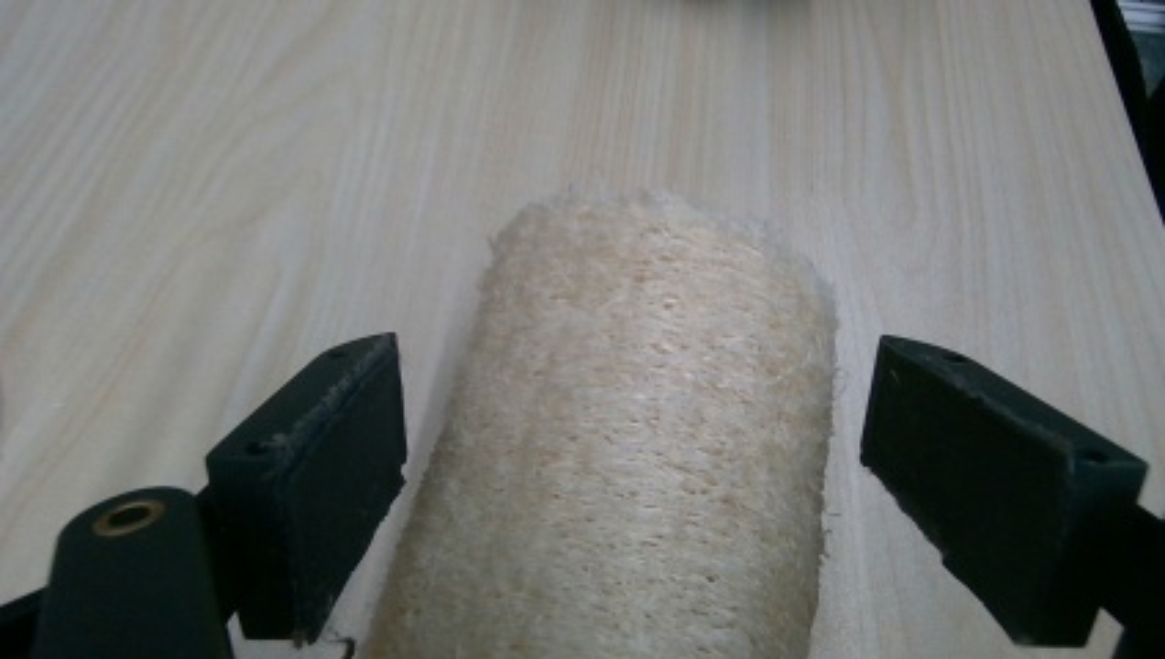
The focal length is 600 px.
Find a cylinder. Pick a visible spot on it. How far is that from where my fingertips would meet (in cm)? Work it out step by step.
Where the fingertips would meet: pixel (633, 369), depth: about 11.4 cm
Cylinder: pixel (614, 536), depth: about 6.9 cm
Forward = object depth - fingertip depth = 6.9 - 11.4 = -4.5 cm
Right of the fingertips: about -0.6 cm
Down from the fingertips: about 1.7 cm
Total distance = sqrt(forward^2 + right^2 + down^2) = sqrt((-4.5)^2 + (-0.6)^2 + 1.7^2) = 4.8 cm
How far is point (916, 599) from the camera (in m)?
0.122
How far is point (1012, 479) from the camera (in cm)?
6.9
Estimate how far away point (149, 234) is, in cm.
15.6
